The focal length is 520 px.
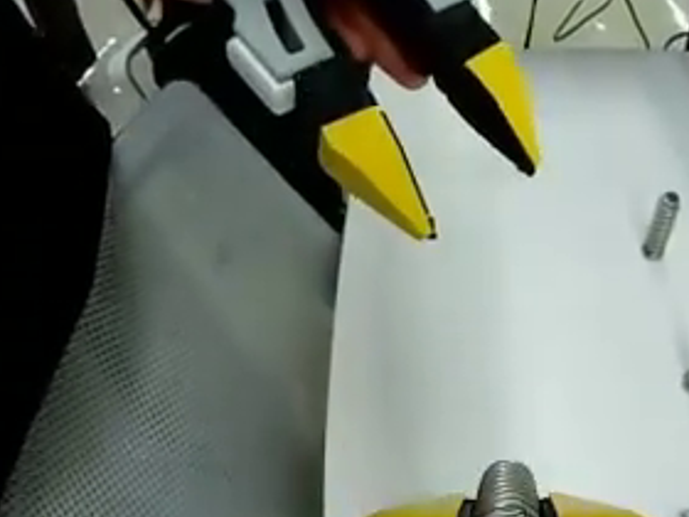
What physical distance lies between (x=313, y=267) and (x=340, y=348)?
0.221 feet

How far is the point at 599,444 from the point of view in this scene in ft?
0.833

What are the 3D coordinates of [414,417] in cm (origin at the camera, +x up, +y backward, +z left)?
(-9.3, -29.6, -3.9)

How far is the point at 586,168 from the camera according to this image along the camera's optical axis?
383 millimetres

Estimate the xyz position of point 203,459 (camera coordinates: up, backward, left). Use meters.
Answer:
(-0.108, -0.271, 0.085)

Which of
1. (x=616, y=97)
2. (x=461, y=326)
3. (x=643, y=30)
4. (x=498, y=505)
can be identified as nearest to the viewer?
(x=498, y=505)

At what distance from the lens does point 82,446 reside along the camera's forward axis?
21.1 centimetres

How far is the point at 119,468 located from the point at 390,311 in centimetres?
20.0

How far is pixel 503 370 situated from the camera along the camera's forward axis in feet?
0.981

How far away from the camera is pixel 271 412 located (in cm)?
31.9

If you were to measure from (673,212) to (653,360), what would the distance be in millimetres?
96

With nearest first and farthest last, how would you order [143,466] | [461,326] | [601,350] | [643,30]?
[143,466]
[601,350]
[461,326]
[643,30]

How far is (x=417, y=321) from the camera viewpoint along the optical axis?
336 mm

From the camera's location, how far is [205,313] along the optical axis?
298mm

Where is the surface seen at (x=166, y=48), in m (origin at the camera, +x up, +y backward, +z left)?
(0.457, -1.059, 0.425)

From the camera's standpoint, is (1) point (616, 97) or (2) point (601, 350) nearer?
(2) point (601, 350)

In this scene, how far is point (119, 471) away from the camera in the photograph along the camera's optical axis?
0.733 ft

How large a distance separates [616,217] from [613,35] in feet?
6.405

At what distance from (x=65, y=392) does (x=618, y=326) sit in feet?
1.039

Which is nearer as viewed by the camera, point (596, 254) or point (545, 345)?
point (545, 345)

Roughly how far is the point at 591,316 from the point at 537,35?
1.969 meters

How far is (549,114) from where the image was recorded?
43.5 centimetres
